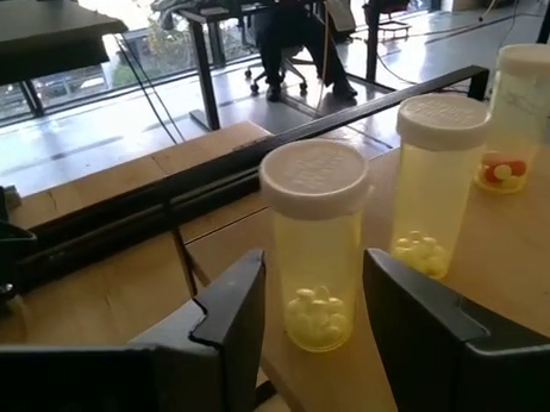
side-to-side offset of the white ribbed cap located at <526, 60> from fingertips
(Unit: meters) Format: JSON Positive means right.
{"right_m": 0.083}
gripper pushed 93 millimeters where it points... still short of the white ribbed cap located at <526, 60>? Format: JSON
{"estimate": false}
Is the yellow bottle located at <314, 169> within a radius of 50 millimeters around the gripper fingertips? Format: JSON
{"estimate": true}
